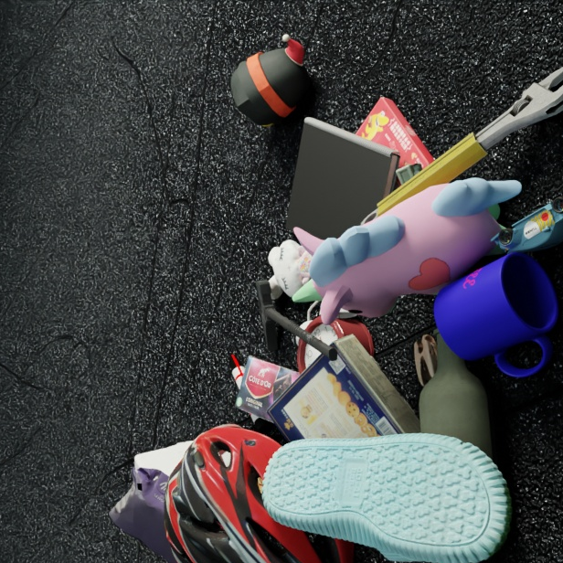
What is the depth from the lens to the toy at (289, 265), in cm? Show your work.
Edges: (292, 239), (292, 297)
Real size parallel to the image plane ≈ 7.7 cm
Size in the image = 297 − 239 = 58 px
Focal length ≈ 840 px
Distance from the camera = focal length × real size ÷ size in the image = 840 × 7.7 ÷ 58 = 111.5 cm
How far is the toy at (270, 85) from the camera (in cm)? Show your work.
Edges: (232, 98), (304, 53)
Real size parallel to the image plane ≈ 11.6 cm
Size in the image = √((304 − 232)² + (98 − 53)²) = 85 px
Distance from the camera = focal length × real size ÷ size in the image = 840 × 11.6 ÷ 85 = 114.6 cm
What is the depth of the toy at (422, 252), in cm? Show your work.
Edges: (308, 251), (522, 186)
Real size parallel to the image plane ≈ 22.1 cm
Size in the image = √((522 − 308)² + (251 − 186)²) = 224 px
Distance from the camera = focal length × real size ÷ size in the image = 840 × 22.1 ÷ 224 = 82.9 cm
